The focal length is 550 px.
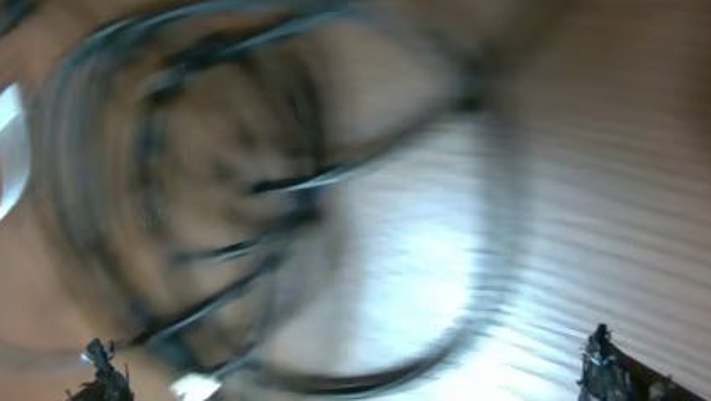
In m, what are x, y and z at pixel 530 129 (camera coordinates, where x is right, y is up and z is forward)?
(0.047, 0.019, 0.149)

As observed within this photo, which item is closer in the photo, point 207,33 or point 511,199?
point 511,199

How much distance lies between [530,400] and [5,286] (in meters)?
0.27

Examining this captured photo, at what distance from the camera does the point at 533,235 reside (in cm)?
15.5

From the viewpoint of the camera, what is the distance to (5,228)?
0.27 meters

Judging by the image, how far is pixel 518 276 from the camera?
0.16 m

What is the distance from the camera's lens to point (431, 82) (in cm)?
15.7

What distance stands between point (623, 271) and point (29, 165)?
0.812ft

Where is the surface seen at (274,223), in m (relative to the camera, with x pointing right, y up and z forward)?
(-0.029, -0.008, 0.195)

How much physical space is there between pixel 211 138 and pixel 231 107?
15 mm

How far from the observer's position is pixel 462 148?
158 millimetres

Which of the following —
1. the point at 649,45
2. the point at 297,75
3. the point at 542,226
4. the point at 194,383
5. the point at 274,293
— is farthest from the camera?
the point at 194,383

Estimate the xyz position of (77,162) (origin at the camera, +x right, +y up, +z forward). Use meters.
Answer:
(-0.120, 0.017, 0.235)

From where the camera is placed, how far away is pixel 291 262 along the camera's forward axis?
0.20m

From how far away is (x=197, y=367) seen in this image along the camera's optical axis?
0.23 meters

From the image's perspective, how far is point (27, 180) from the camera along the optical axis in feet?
0.83

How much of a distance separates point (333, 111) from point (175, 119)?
67 millimetres

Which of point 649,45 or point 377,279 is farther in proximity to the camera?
point 377,279

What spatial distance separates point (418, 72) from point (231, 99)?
6.8cm

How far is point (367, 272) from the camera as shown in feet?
0.60

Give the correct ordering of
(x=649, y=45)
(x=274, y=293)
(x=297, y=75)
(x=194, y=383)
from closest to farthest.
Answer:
(x=649, y=45)
(x=297, y=75)
(x=274, y=293)
(x=194, y=383)

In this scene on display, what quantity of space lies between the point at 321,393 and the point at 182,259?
0.251ft

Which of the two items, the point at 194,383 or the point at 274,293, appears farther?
the point at 194,383
